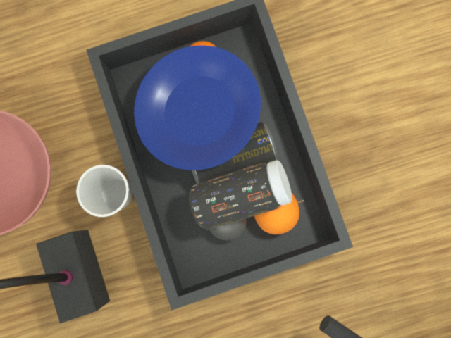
How much distance separates the camera from the cup at (103,191)? Roughly is fine. Tell me briefly. 78 centimetres.
What's farther from the viewpoint: the spot at pixel (423,53) or the jar at (239,195)? Tell me briefly. The spot at pixel (423,53) is deeper.
Give the depth of the spot at pixel (302,111) relative to the camera. Roughly is fine. Tell me briefly. Its depth is about 72 centimetres.
